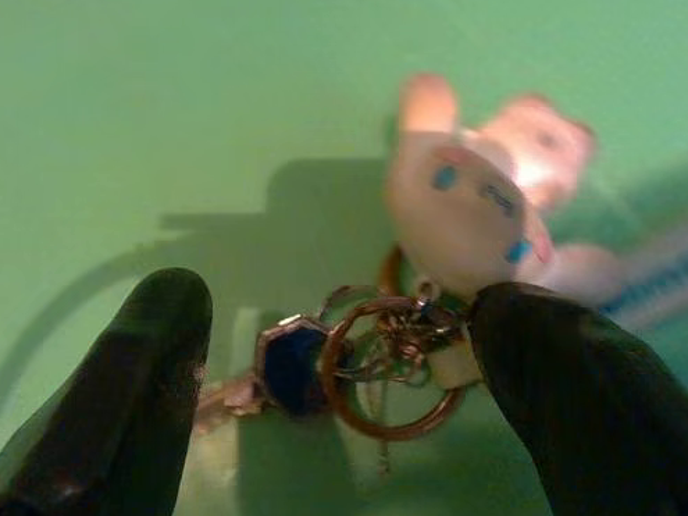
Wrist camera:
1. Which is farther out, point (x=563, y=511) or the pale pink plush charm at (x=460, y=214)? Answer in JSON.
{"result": "pale pink plush charm at (x=460, y=214)"}
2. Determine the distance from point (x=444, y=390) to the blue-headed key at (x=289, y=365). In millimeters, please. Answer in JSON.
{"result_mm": 32}
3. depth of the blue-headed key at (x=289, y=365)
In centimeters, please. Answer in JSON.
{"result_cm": 11.7}
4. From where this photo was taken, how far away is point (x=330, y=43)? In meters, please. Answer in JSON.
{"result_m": 0.146}
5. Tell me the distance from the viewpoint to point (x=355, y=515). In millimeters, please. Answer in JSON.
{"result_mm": 112}
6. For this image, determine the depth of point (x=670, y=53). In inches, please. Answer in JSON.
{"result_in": 5.2}
